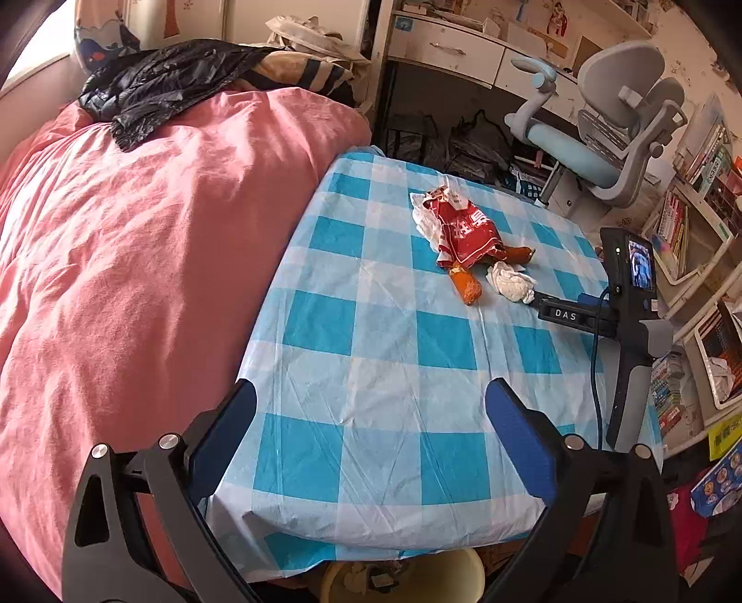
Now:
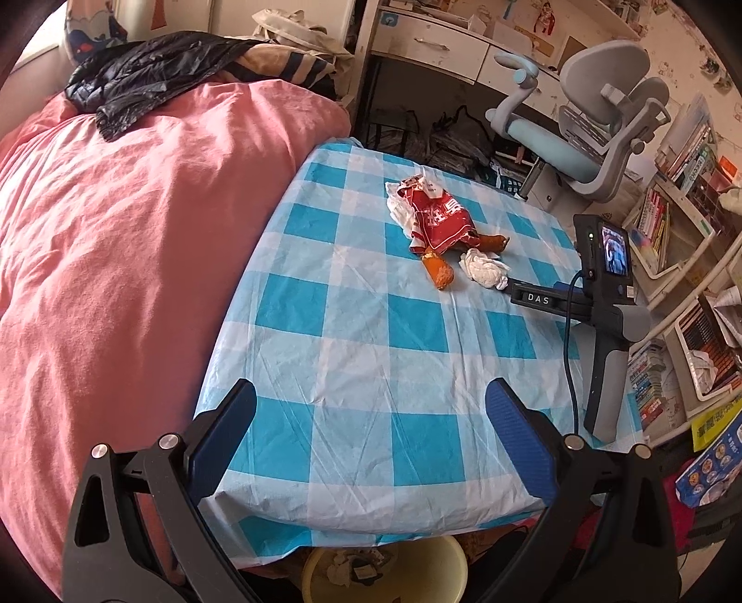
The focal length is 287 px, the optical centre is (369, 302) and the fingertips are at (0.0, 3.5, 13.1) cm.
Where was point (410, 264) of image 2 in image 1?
[437, 279]
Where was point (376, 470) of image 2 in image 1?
[404, 489]
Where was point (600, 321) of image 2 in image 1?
[626, 336]
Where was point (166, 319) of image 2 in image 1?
[190, 338]
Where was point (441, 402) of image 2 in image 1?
[469, 420]
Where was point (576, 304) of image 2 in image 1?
[604, 321]
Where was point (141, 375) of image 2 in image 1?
[167, 395]
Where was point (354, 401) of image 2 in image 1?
[383, 422]
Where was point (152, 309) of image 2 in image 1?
[176, 327]
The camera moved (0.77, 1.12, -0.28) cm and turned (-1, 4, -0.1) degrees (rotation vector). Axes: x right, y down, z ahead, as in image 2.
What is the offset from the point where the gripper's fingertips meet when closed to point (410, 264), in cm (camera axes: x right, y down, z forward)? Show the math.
In image 1: (437, 279)
Lens distortion: small
Corrected for the turn = (437, 279) rotated by (1, -4, 0.1) degrees = (416, 274)
Disparity in y = 274 − 264 = 10 px
Pixels from centre = 274 − 302 = -28 px
Depth = (focal length × move down − pixels from centre × move ahead) / disparity = (287 × 1.12 − (-28) × (-0.28)) / 10 = (321.44 − 7.84) / 10 = 313.6 / 10 = 31.4 cm
Right of the camera = (x − centre x) × depth / focal length = (410 − 369) × 31.4 / 287 = 4.5 cm
Down from the camera = (y − centre y) × depth / focal length = (264 − 302) × 31.4 / 287 = -4.2 cm
From the fingertips = (right, down, depth) − fingertips = (4.5, -4.2, 31.4) − (0.0, 3.5, 13.1) = (4.5, -7.7, 18.3) cm
Would closing now pinch that exact spot? no
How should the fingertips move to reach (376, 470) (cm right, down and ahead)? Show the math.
In image 1: (404, 489)
Lens distortion: too large to triangulate
Depth by eye ≈ 17.1 cm
Right of the camera ≈ 0.5 cm
Down from the camera ≈ 11.4 cm
From the fingertips = (right, down, depth) − fingertips = (0.5, 11.4, 17.1) − (0.0, 3.5, 13.1) = (0.5, 7.9, 4.0) cm
Would closing now pinch that exact spot? no
